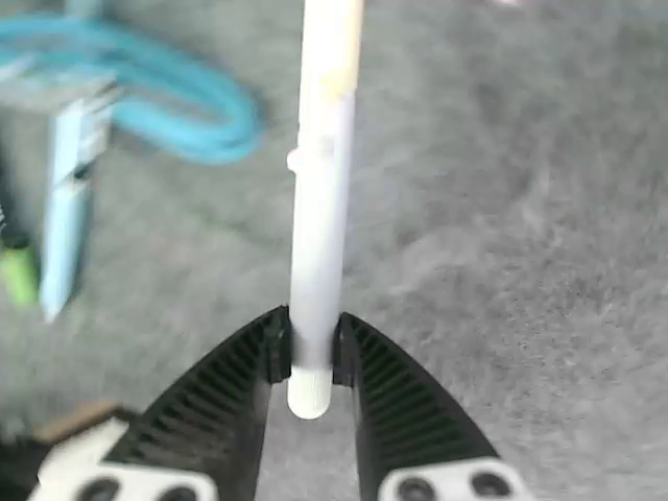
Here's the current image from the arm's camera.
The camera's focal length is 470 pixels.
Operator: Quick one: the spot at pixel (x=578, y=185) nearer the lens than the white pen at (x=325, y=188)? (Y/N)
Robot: N
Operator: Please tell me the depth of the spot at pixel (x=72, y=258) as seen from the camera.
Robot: That's 8 inches.
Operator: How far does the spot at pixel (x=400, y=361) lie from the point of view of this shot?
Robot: The depth is 4 inches.
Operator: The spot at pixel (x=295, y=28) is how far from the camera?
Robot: I'd estimate 6 inches.
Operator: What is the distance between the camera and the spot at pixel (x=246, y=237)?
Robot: Close to 8 inches.
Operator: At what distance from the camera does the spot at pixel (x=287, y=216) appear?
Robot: Around 8 inches.
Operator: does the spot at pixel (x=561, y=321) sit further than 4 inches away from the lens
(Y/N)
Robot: Y
